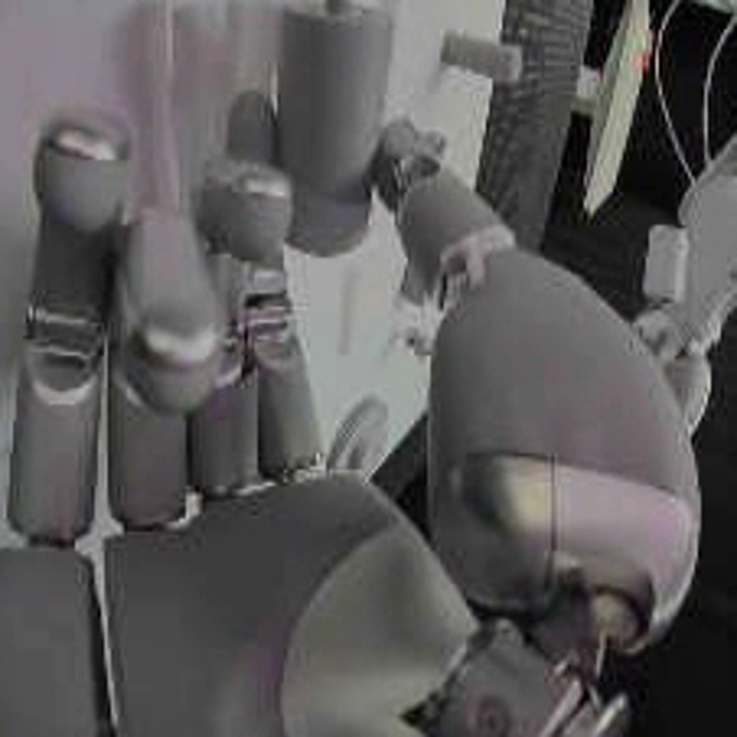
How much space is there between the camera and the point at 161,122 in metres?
0.110

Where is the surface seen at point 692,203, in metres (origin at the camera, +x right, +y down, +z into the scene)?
(0.286, -0.095, 0.313)

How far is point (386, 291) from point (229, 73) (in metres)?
0.170

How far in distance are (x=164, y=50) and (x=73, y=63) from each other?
25 millimetres

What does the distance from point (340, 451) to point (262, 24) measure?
22.8 cm

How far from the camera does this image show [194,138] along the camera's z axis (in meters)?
0.119

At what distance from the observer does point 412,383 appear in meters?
0.402

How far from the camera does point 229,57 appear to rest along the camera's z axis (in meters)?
0.114

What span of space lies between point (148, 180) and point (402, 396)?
0.986 ft

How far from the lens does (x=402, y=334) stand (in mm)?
333

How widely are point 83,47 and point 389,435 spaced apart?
1.185 feet

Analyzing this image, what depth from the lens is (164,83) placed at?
103 millimetres

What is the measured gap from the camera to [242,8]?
11.0 cm

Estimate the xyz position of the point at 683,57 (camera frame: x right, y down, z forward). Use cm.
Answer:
(163.3, -111.7, 163.5)

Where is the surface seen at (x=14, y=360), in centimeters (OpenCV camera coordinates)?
(-10.4, 0.4, 10.5)

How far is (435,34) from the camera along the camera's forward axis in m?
0.199

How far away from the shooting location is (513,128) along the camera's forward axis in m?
0.380

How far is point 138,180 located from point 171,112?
19 mm
